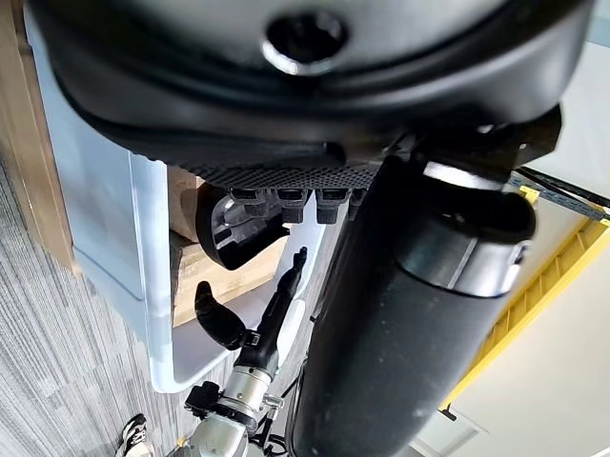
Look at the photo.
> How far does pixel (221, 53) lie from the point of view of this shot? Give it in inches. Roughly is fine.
Around 2 in.
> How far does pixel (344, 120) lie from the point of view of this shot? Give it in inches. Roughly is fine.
Around 2 in.
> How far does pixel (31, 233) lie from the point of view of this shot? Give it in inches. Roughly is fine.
Around 22 in.
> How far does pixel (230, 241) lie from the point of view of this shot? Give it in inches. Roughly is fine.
Around 19 in.
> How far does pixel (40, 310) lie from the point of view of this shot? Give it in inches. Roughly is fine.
Around 25 in.
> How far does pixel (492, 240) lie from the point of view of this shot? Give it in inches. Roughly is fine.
Around 2 in.
